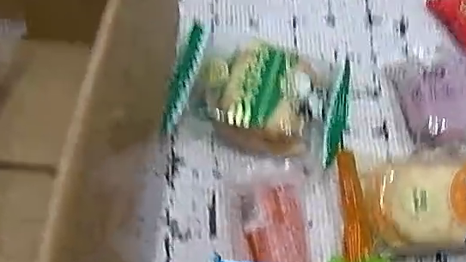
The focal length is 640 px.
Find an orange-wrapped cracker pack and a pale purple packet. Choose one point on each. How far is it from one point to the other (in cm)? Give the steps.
Orange-wrapped cracker pack: pixel (444, 195), depth ≈ 26.6 cm
Pale purple packet: pixel (441, 100), depth ≈ 29.3 cm
Offset in the image plane ≈ 4.5 cm
Depth offset = 29.3 − 26.6 = 2.7 cm
Straight-line distance = √(offset in the image plane² + depth offset²) = √(4.5² + 2.7²) = 5.2 cm
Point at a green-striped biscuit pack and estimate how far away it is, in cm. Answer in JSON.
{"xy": [264, 93], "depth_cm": 28.3}
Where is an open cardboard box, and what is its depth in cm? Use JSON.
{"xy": [118, 100], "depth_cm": 20.0}
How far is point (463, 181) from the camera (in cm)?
27.2
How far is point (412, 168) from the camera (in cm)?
26.7
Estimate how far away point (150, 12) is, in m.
0.229
